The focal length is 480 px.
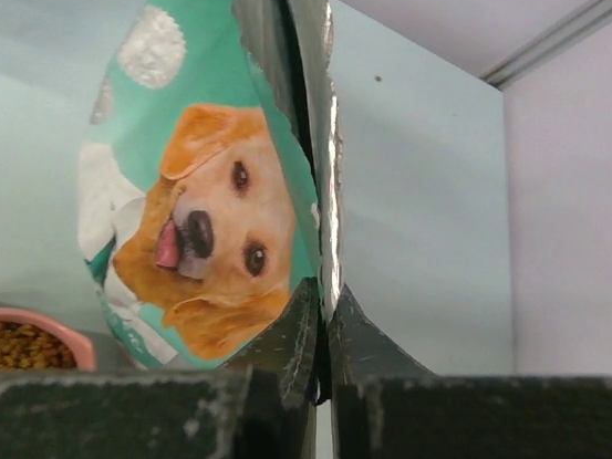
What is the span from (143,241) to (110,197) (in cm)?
4.3

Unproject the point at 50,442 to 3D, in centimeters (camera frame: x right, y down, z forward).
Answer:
(-1.7, 1.4, 3.2)

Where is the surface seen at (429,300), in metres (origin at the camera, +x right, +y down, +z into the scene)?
(0.157, 0.090, 0.598)

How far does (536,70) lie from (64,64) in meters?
0.684

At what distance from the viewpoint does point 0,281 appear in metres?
0.389

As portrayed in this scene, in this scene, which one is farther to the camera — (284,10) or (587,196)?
(587,196)

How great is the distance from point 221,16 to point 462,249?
0.520 metres

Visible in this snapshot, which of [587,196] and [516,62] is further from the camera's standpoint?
[516,62]

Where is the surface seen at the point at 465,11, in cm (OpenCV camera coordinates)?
(24.5, -33.5, 72.2)

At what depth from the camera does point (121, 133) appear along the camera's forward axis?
26.2 centimetres

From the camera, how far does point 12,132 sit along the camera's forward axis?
42.4cm

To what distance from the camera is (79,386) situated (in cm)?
3.5

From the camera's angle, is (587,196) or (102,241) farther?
(587,196)

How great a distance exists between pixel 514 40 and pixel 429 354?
0.528 meters

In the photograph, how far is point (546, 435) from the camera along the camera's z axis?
3.1 cm

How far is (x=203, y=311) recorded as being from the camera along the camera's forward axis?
0.209 metres

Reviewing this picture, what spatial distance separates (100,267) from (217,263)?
91 mm

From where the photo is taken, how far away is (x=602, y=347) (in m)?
0.544

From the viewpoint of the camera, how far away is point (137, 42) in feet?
0.826

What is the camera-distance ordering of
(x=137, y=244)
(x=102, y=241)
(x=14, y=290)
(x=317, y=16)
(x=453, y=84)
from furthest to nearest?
(x=453, y=84)
(x=14, y=290)
(x=102, y=241)
(x=137, y=244)
(x=317, y=16)

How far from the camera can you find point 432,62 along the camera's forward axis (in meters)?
0.734

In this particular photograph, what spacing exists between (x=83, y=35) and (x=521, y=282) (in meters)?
0.626

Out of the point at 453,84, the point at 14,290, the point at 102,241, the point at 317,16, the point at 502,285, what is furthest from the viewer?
the point at 453,84
